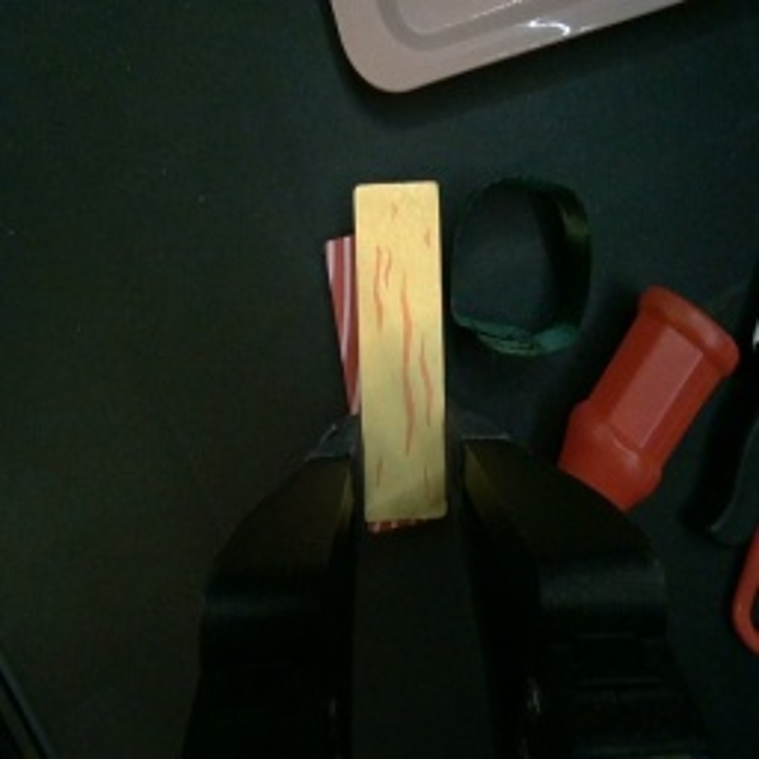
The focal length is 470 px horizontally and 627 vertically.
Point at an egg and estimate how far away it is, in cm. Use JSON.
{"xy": [395, 345], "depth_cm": 12.9}
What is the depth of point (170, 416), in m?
0.163
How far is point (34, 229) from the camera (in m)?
0.159
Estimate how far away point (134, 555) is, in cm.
17.0
